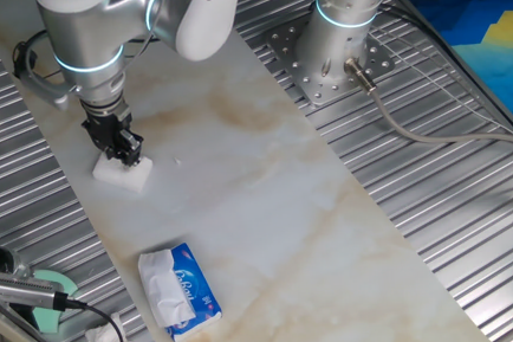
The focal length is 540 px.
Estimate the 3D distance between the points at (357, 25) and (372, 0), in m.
0.065
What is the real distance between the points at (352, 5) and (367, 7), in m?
0.031
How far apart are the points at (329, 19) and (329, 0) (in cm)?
4.4
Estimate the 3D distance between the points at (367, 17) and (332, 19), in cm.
6.5
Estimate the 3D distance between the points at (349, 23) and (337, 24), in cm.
2.3
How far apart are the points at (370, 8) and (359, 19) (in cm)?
2.9
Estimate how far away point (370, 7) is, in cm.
104.3
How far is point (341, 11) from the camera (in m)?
1.050
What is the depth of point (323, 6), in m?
1.077
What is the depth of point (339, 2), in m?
1.036
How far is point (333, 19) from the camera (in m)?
1.077
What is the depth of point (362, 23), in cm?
108.0
